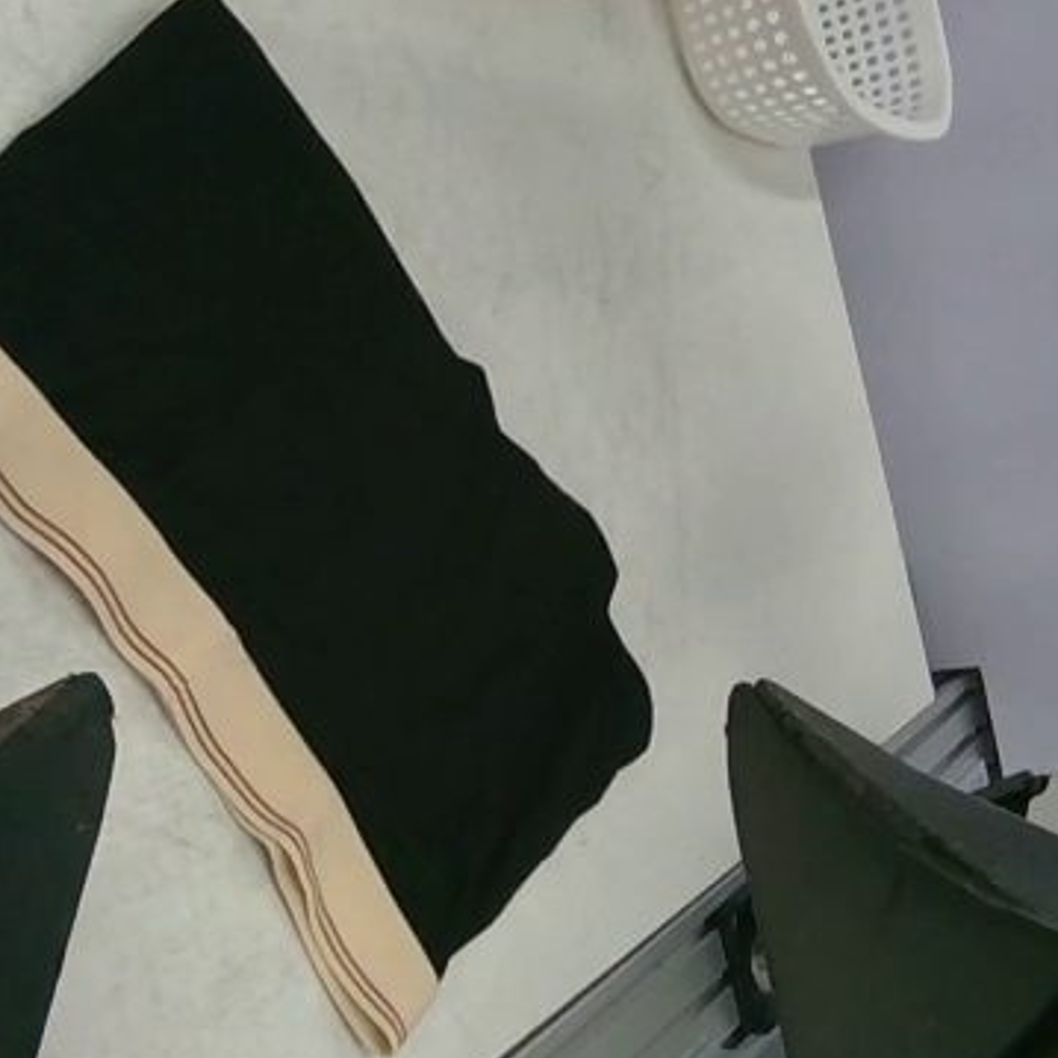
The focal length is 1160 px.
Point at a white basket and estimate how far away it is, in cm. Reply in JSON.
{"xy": [806, 7], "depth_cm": 60.1}
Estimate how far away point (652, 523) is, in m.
0.577
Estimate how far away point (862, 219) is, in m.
0.845
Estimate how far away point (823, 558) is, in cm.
71.4
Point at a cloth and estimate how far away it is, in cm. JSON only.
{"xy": [163, 334], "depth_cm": 37.2}
